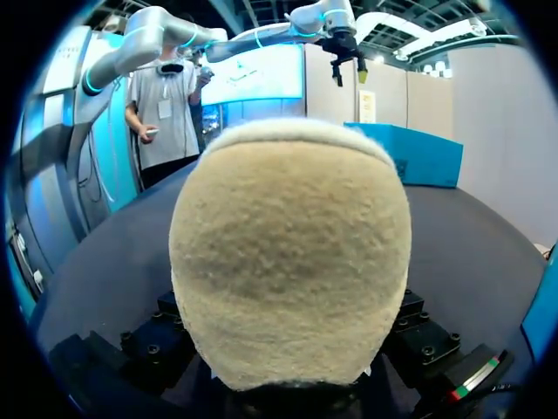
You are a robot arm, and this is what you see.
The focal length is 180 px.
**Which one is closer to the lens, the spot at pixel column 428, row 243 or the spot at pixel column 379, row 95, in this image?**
The spot at pixel column 428, row 243 is closest.

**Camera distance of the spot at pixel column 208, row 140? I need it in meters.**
The camera is 1.95 m from the spot at pixel column 208, row 140.

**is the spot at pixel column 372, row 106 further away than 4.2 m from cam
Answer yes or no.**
No.

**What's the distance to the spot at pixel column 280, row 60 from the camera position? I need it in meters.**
1.35 m from the camera.

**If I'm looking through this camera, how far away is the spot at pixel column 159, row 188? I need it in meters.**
0.41 m or so.

